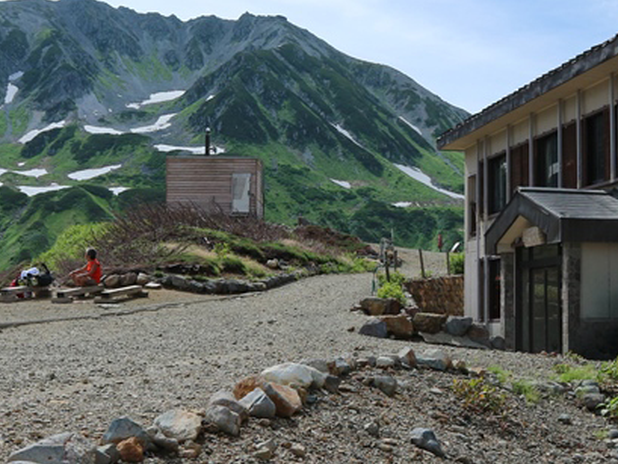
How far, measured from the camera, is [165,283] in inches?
1056

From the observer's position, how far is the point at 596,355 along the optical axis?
15610 millimetres

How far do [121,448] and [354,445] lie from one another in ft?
6.49

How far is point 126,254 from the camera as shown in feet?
101

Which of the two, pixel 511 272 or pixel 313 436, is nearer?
pixel 313 436

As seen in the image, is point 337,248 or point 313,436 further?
point 337,248

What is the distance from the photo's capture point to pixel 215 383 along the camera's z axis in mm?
9590

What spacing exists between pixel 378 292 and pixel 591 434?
646 inches

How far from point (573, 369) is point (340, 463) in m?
6.31

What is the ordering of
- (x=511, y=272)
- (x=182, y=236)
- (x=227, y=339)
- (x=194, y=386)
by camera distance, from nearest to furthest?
(x=194, y=386) < (x=227, y=339) < (x=511, y=272) < (x=182, y=236)

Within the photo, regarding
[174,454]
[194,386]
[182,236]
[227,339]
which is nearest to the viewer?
[174,454]

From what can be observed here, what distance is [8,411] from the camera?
305 inches

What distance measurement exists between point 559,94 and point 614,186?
2978 millimetres

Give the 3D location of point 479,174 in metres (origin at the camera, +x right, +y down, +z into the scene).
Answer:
(4.75, -1.59, 25.31)

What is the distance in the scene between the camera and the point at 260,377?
26.8 ft

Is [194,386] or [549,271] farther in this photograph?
[549,271]

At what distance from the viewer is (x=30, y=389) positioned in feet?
31.1

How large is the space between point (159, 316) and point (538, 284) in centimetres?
813

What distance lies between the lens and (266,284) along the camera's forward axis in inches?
1132

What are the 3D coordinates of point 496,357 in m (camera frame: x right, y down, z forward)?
(2.98, 1.99, 14.41)

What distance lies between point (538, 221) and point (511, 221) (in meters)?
1.75

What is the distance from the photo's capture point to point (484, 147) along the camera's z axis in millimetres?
24958

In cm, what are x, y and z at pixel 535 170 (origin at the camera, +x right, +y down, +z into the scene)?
(539, -147, 2155)
